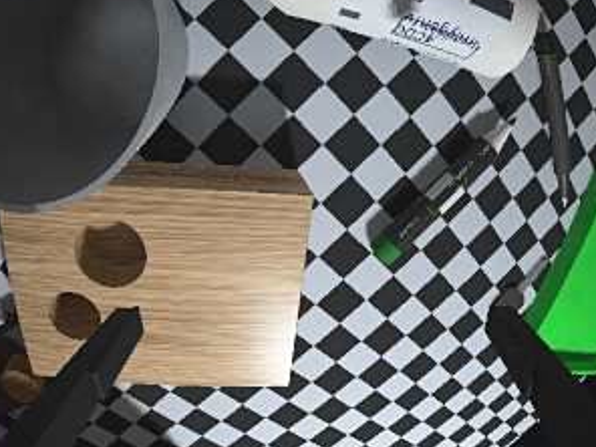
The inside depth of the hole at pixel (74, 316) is 2.6 cm.
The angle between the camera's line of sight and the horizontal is 66°.
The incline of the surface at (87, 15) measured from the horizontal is 0°.
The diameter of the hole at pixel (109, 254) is 3.4 cm.
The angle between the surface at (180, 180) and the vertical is 1°.
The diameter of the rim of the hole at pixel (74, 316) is 2.8 cm.
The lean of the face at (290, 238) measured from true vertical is 90°.
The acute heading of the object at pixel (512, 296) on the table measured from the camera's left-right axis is 49°.
